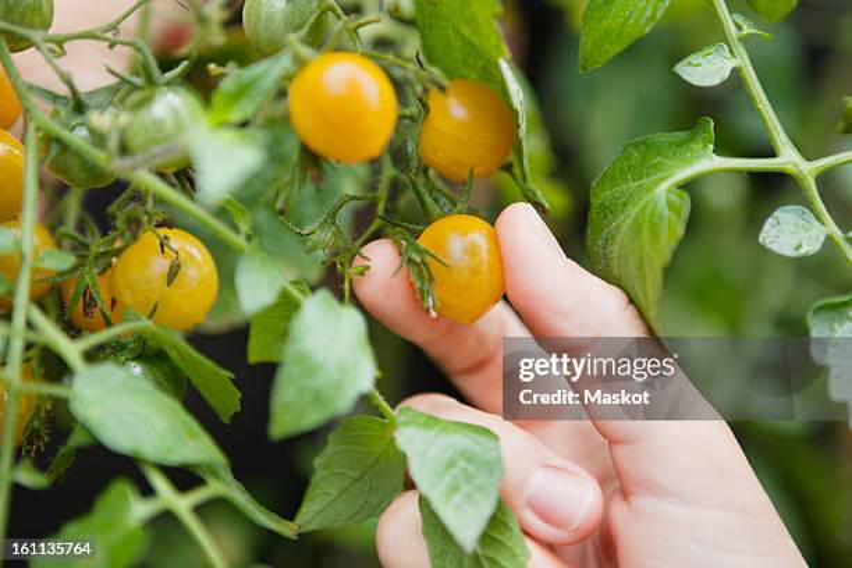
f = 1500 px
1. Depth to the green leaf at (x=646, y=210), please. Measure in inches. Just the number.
16.1
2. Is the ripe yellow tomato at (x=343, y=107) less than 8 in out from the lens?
No.
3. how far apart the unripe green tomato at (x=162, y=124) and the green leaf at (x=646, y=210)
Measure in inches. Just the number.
5.5
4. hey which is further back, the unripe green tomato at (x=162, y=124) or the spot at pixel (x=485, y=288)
spot at pixel (x=485, y=288)
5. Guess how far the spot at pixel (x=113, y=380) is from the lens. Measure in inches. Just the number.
13.6
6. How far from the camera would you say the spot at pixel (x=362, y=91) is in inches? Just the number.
13.9
